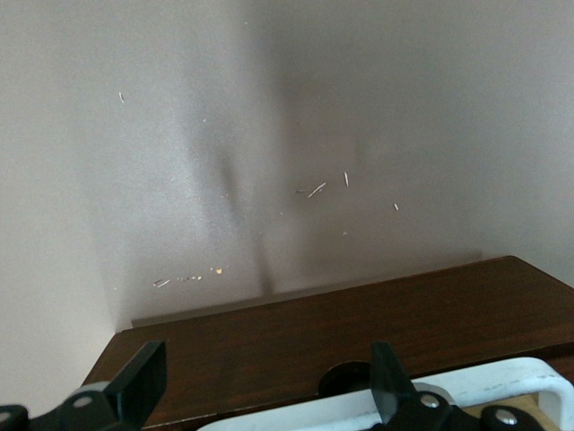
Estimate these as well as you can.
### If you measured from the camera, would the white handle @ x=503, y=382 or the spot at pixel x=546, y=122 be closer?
white handle @ x=503, y=382

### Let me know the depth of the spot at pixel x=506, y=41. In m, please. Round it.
0.25

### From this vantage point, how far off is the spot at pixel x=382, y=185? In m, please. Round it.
0.27

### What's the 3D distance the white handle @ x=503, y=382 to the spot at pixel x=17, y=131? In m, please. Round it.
0.31

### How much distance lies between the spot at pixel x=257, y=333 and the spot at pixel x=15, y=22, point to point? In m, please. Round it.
0.25

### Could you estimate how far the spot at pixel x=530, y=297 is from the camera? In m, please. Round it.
0.23

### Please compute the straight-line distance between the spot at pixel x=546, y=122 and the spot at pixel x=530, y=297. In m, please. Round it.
0.14

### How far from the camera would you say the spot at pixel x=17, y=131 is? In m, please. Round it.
0.23

